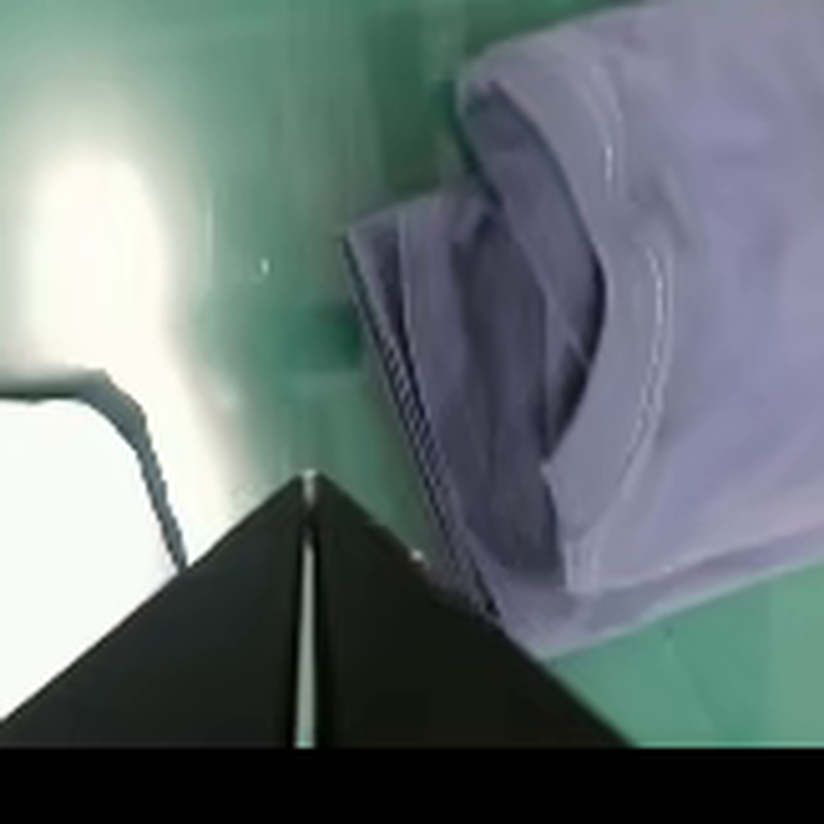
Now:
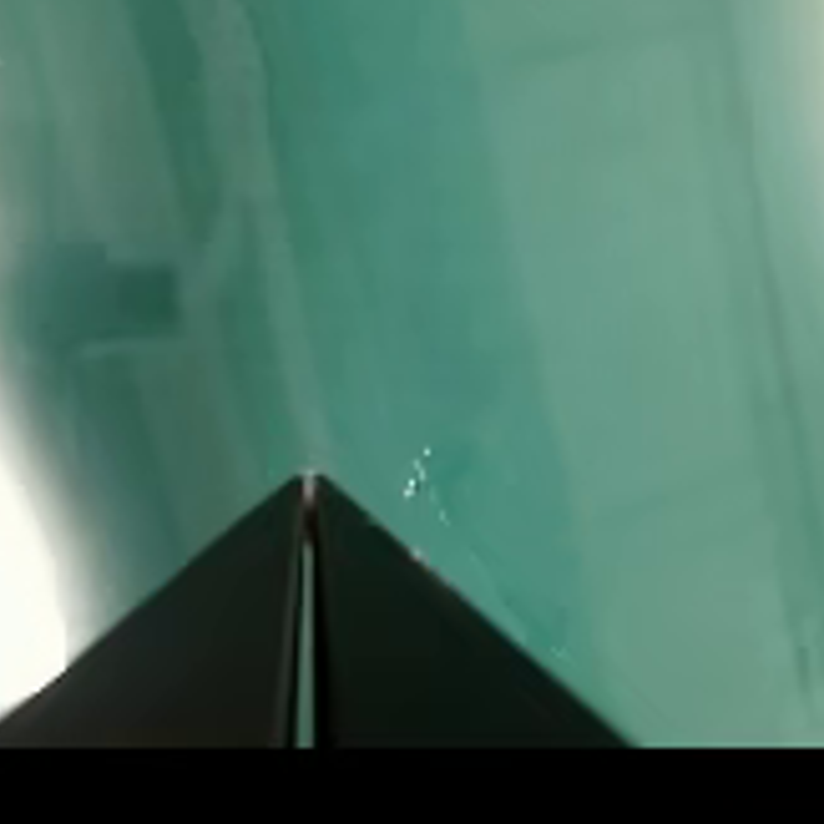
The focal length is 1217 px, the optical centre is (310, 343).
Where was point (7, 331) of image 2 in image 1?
[278, 360]
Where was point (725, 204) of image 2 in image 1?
out of view
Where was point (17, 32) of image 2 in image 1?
[315, 89]
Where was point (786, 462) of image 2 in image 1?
out of view
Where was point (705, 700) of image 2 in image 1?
out of view
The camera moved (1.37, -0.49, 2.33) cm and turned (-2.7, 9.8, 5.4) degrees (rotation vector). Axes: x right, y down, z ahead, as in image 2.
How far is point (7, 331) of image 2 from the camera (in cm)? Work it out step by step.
Same point in image 1: (278, 360)
Lens distortion: small
With the camera's turn undone = (278, 360) rotated by (2.7, -9.8, -5.4) degrees = (66, 315)
Shift in x = 66 - 7 = 59 px
Pixels from centre = 66 - 310 = -244 px
Depth = (focal length · move right - pixels from centre · move ahead) / shift = (1217 · 1.37 - (-244) · 2.33) / 59 = (1667.29 - (-568.52)) / 59 = 2235.81 / 59 = 37.9 cm
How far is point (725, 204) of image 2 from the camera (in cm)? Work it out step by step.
Same point in image 1: out of view, so can't triangulate
Depth by eye ≈ 41.2 cm
